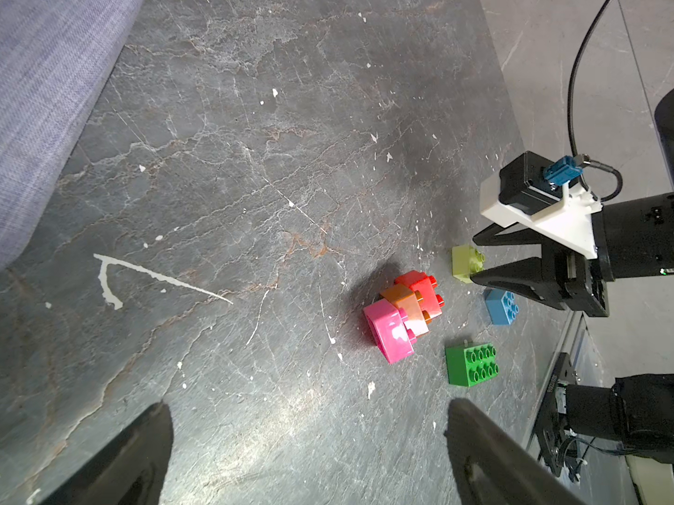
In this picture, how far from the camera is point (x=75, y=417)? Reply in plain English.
Point (x=75, y=417) is at a depth of 118 mm.
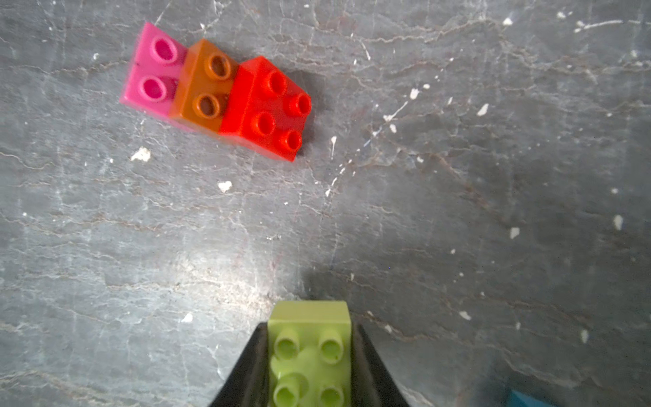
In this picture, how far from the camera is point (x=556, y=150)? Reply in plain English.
Point (x=556, y=150) is at a depth of 118 mm.
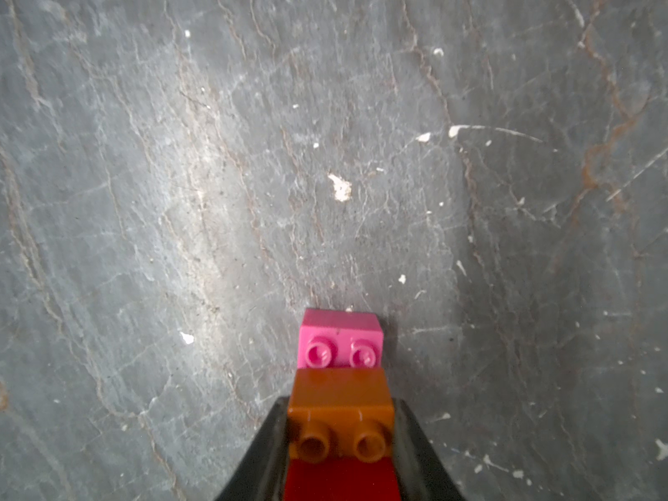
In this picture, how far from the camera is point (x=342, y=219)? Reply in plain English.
Point (x=342, y=219) is at a depth of 118 mm.
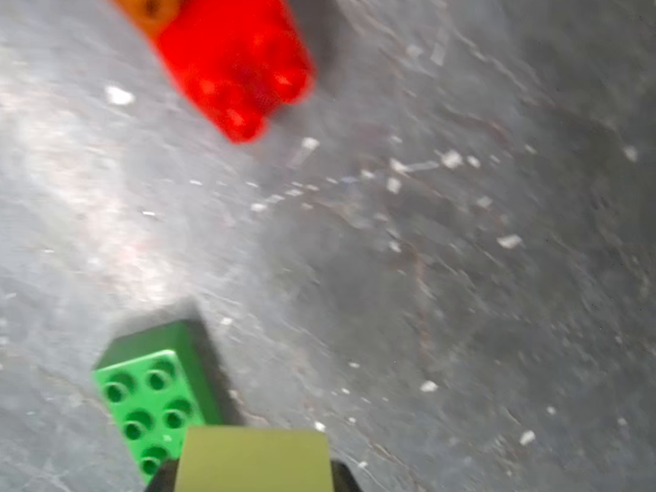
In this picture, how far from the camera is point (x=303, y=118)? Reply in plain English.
Point (x=303, y=118) is at a depth of 135 mm.
